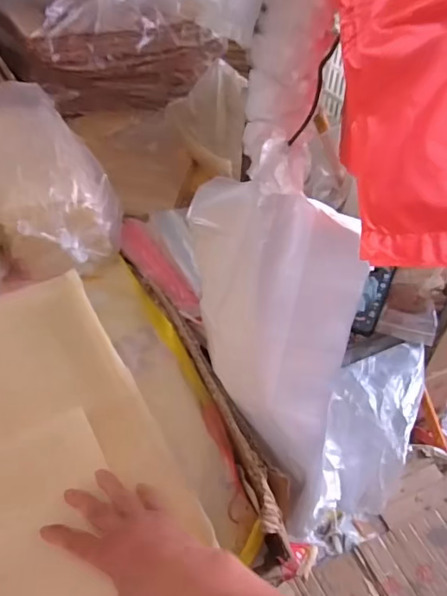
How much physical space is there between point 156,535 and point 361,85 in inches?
12.93

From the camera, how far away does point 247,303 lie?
42.4 cm

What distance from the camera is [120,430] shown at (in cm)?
50.0

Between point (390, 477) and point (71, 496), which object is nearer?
point (71, 496)

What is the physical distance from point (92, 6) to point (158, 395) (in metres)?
0.881

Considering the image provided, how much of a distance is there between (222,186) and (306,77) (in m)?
0.105

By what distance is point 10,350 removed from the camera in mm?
575

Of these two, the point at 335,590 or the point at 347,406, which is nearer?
the point at 347,406

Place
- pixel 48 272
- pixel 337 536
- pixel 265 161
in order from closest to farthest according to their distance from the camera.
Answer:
pixel 265 161, pixel 48 272, pixel 337 536

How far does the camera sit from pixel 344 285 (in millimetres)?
398

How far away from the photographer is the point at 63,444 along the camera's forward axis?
0.483 m

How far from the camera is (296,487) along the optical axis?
49.3 cm

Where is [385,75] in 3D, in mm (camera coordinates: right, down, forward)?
(77, -102, 263)

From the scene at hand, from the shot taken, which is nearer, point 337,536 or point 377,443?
point 377,443

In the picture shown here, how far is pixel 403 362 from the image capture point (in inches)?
28.74

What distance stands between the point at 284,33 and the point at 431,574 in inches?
33.21

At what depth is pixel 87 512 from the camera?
0.411 m

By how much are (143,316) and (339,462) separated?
0.316 m

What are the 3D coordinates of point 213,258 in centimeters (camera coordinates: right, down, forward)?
(-0.9, -3.0, 44.7)

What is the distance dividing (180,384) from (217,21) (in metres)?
0.359

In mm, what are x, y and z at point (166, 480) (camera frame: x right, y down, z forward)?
(-56, 180, 467)

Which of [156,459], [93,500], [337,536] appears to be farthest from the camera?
[337,536]

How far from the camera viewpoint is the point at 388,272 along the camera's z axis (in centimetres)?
69.9
